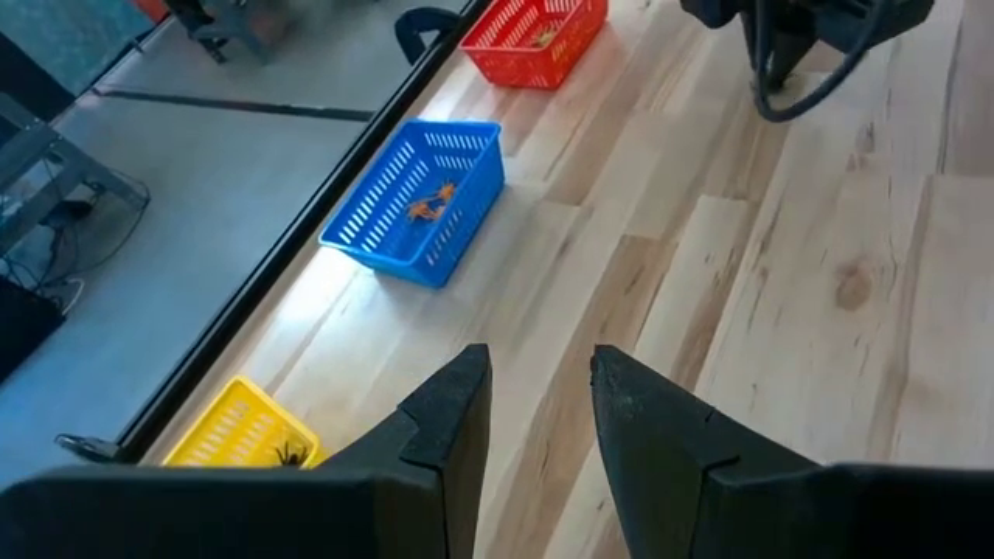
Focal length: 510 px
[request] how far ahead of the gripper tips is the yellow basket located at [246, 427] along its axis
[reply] ~22.3 centimetres
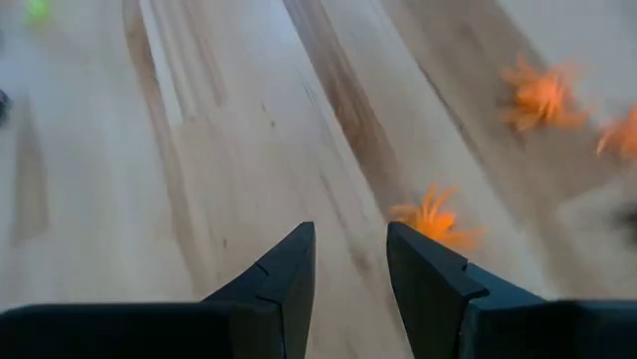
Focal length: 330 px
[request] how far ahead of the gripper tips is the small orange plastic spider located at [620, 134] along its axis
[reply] ~2.3 centimetres
